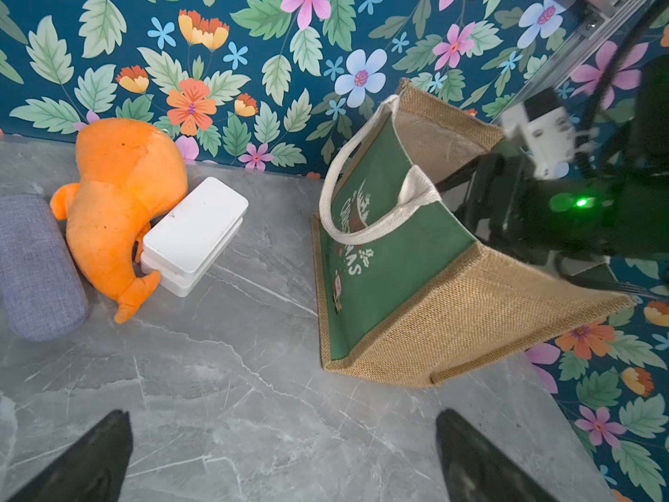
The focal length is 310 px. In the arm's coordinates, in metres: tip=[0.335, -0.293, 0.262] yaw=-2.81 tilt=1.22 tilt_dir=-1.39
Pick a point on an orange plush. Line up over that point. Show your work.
Orange plush: at (122, 195)
Where the gripper would land: (177, 500)
Gap right in the image ≈ -0.122 m
Gap up in the image ≈ 0.236 m
Image right, in the arm's axes = (cos(yaw), sin(yaw)) = (cos(-2.81), sin(-2.81)) = (-0.946, -0.326)
Image up, in the arm's axes = (-sin(yaw), cos(yaw)) = (0.326, -0.946)
Move = gap right × image right + gap up × image up = -0.122 × (-0.946, -0.326) + 0.236 × (0.326, -0.946) = (0.192, -0.183) m
New position = tip + move = (0.335, -0.293) + (0.192, -0.183) = (0.527, -0.476) m
Length of the move = √(0.192² + (-0.183)²) = 0.265 m
Lined up to begin with (within 0.02 m)? 0.265 ≥ 0.02, so no
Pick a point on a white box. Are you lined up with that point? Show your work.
White box: at (194, 228)
Where the gripper would land: (177, 500)
Gap right in the image ≈ -0.042 m, after correcting for the viewing angle (in raw pixels, the point is right of the landing spot)
Gap up in the image ≈ 0.230 m
Image right, in the arm's axes = (cos(yaw), sin(yaw)) = (cos(-2.81), sin(-2.81)) = (-0.946, -0.326)
Image up, in the arm's axes = (-sin(yaw), cos(yaw)) = (0.326, -0.946)
Move = gap right × image right + gap up × image up = -0.042 × (-0.946, -0.326) + 0.230 × (0.326, -0.946) = (0.115, -0.204) m
New position = tip + move = (0.335, -0.293) + (0.115, -0.204) = (0.450, -0.497) m
Length of the move = √(0.115² + (-0.204)²) = 0.234 m
Lined up (within 0.02 m)? 0.234 ≥ 0.02, so no
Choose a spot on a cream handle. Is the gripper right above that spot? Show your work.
Cream handle: at (417, 188)
Where the gripper would land: (177, 500)
Gap right in the image ≈ 0.124 m
Gap up in the image ≈ 0.184 m
Image right, in the arm's axes = (cos(yaw), sin(yaw)) = (cos(-2.81), sin(-2.81)) = (-0.946, -0.326)
Image up, in the arm's axes = (-sin(yaw), cos(yaw)) = (0.326, -0.946)
Move = gap right × image right + gap up × image up = 0.124 × (-0.946, -0.326) + 0.184 × (0.326, -0.946) = (-0.057, -0.214) m
New position = tip + move = (0.335, -0.293) + (-0.057, -0.214) = (0.278, -0.507) m
Length of the move = √((-0.057)² + (-0.214)²) = 0.221 m
Lined up (within 0.02 m)? 0.221 ≥ 0.02, so no
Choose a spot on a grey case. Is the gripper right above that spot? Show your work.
Grey case: at (32, 267)
Where the gripper would land: (177, 500)
Gap right in the image ≈ -0.172 m
Gap up in the image ≈ 0.153 m
Image right, in the arm's axes = (cos(yaw), sin(yaw)) = (cos(-2.81), sin(-2.81)) = (-0.946, -0.326)
Image up, in the arm's axes = (-sin(yaw), cos(yaw)) = (0.326, -0.946)
Move = gap right × image right + gap up × image up = -0.172 × (-0.946, -0.326) + 0.153 × (0.326, -0.946) = (0.213, -0.089) m
New position = tip + move = (0.335, -0.293) + (0.213, -0.089) = (0.548, -0.382) m
Length of the move = √(0.213² + (-0.089)²) = 0.231 m
Lined up (within 0.02 m)? 0.231 ≥ 0.02, so no
